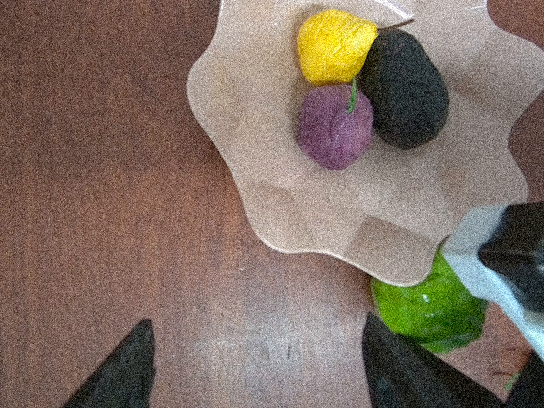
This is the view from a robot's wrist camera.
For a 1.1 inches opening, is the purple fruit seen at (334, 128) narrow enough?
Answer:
no
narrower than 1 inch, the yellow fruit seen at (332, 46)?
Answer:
no
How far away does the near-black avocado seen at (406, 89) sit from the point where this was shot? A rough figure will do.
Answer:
about 8 inches
